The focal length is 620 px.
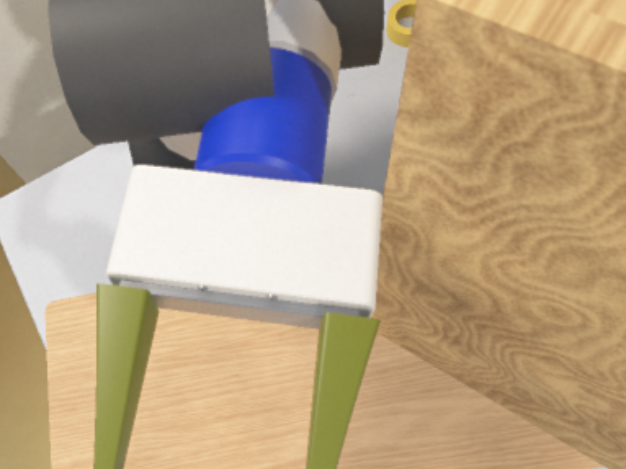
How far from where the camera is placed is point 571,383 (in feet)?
1.324

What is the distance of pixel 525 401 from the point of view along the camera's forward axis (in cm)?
47.9

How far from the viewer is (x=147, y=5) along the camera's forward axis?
0.300 meters

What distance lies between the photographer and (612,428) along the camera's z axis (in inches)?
16.88

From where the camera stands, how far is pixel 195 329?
553mm

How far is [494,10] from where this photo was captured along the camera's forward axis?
204mm

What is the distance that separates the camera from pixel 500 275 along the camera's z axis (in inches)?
13.26

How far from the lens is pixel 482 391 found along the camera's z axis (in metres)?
0.518

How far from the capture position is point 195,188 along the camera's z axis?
31.6cm
